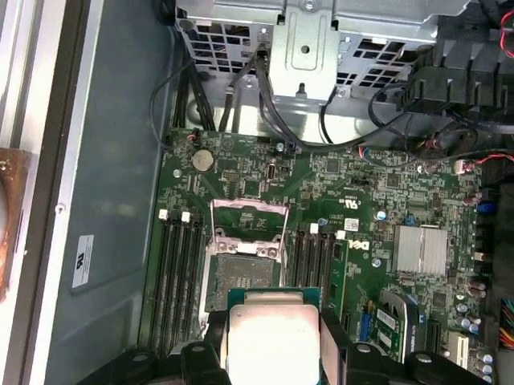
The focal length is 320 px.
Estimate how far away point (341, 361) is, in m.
0.107
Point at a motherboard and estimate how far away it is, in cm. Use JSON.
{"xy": [375, 233], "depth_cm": 29.7}
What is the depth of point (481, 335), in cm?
28.5
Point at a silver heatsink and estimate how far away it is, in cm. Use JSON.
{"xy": [420, 246], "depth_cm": 28.7}
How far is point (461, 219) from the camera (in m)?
0.298
